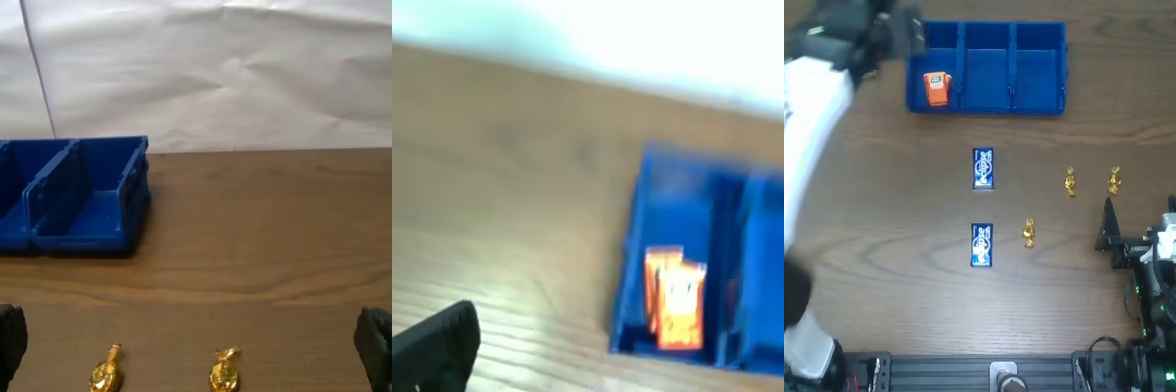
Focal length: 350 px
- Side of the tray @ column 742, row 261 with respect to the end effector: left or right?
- Right.
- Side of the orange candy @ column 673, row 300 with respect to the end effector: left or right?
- Right.
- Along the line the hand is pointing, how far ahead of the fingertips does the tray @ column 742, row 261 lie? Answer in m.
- About 0.17 m.
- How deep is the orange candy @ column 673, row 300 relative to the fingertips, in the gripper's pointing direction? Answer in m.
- About 0.16 m.
